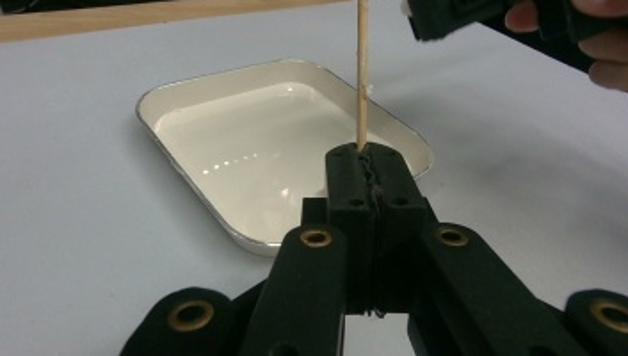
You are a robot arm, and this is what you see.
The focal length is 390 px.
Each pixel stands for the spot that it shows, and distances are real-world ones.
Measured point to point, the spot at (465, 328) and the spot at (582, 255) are 232 millimeters apart.
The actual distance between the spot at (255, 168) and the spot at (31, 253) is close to 117 millimeters.
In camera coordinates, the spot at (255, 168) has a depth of 239 millimeters.
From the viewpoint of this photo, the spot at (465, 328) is 54 millimeters away.
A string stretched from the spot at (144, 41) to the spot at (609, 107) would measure 468 millimeters.
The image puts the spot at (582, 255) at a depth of 234 millimeters.
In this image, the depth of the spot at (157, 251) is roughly 188 millimeters.
